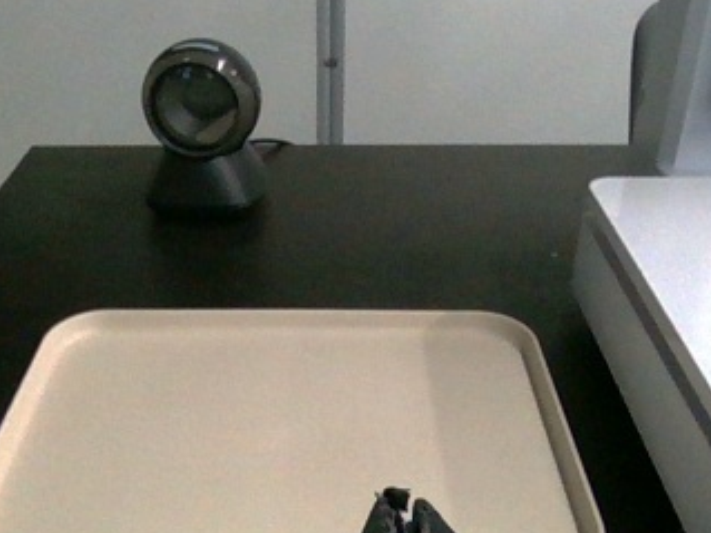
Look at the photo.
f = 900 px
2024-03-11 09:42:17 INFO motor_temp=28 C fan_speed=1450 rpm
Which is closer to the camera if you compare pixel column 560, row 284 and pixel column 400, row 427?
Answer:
pixel column 400, row 427
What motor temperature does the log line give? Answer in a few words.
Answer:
28 C
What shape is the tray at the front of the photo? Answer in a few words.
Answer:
Rectangular with rounded corners
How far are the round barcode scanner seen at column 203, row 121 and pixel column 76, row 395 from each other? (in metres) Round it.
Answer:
0.27
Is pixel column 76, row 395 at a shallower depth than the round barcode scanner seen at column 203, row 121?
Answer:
Yes
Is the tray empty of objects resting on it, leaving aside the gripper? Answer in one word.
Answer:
Yes
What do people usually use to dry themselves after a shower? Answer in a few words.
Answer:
A towel
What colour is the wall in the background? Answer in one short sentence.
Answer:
The wall is light grey.
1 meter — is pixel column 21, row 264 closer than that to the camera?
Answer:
Yes
